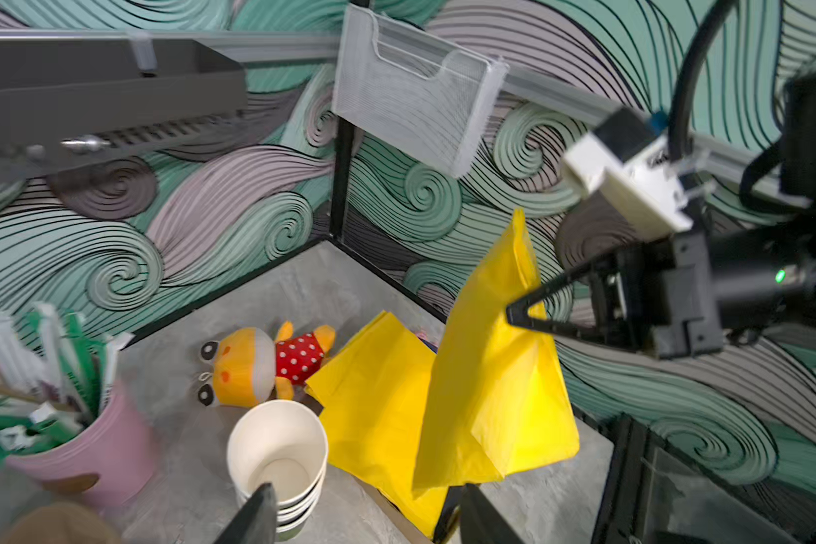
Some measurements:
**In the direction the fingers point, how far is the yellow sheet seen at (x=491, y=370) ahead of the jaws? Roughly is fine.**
I'd say 0.14 metres.

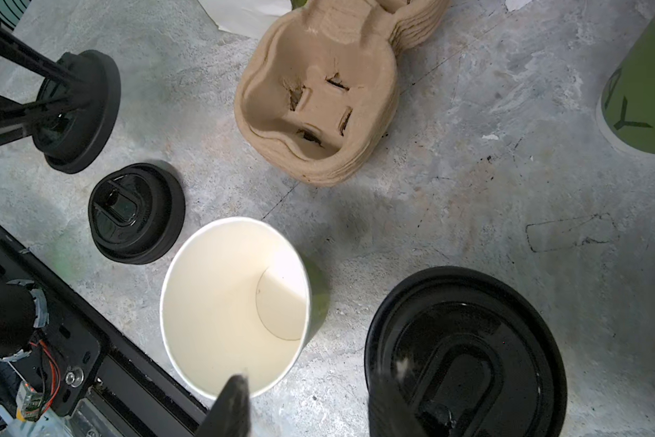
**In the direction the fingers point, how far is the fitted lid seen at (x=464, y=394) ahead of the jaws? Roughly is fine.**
I'd say 0.04 metres.

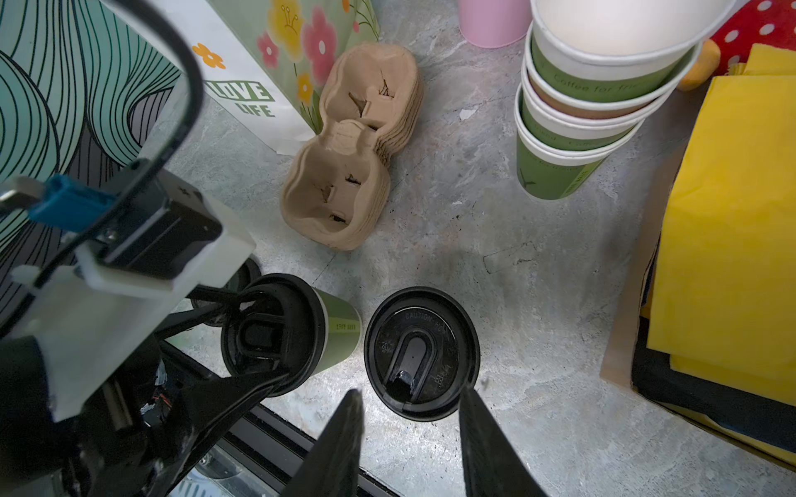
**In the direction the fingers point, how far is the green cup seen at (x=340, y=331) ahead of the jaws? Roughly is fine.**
I'd say 0.14 metres.

